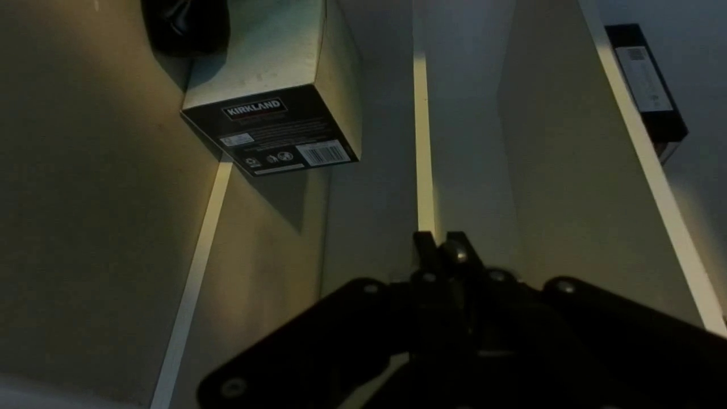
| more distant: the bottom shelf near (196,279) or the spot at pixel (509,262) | The spot at pixel (509,262). |
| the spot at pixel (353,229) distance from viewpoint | 31 inches. |
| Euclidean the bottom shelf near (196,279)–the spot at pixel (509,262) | 21 inches. |
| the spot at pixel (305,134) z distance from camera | 14 inches. |
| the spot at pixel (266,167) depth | 16 inches. |
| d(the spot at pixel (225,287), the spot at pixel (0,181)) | 8 inches. |
